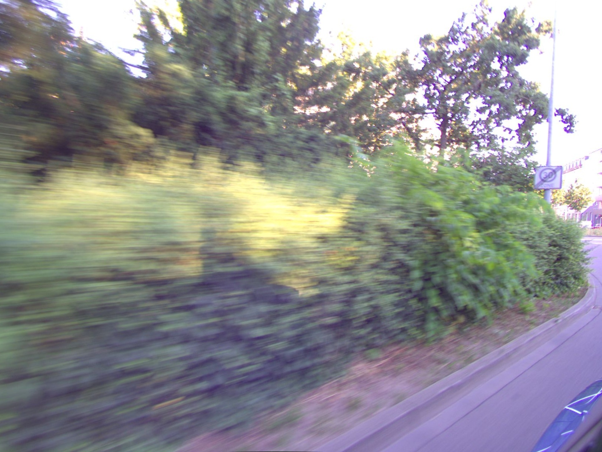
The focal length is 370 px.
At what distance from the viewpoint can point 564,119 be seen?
13.6 meters

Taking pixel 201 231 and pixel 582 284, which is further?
pixel 582 284

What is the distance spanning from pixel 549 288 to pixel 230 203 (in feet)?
24.4

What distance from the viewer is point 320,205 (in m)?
3.74

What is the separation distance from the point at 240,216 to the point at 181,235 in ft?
1.41

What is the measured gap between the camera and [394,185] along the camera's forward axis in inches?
171

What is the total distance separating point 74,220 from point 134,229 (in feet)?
1.17

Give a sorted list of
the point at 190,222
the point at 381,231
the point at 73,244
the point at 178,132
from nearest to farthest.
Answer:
the point at 73,244 → the point at 190,222 → the point at 381,231 → the point at 178,132

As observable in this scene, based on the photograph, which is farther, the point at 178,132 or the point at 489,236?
the point at 178,132

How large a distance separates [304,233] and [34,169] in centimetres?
483

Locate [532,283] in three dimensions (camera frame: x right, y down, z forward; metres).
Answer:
(4.34, 1.03, 7.34)

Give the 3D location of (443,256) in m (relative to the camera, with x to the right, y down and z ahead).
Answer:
(1.58, 0.32, 4.29)

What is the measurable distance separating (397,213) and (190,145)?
400cm

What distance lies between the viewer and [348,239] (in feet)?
11.4

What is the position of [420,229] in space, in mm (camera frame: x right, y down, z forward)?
(1407, 44, 4514)

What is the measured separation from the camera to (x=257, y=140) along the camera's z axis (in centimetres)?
680

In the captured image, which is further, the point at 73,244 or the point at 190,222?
the point at 190,222

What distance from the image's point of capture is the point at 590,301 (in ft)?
23.5

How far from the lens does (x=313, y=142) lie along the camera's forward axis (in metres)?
6.99

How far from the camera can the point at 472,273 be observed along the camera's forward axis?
5016mm

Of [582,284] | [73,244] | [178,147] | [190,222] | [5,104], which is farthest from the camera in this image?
[582,284]

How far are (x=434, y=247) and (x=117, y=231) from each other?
3.57 metres

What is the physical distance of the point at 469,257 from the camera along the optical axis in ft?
13.5
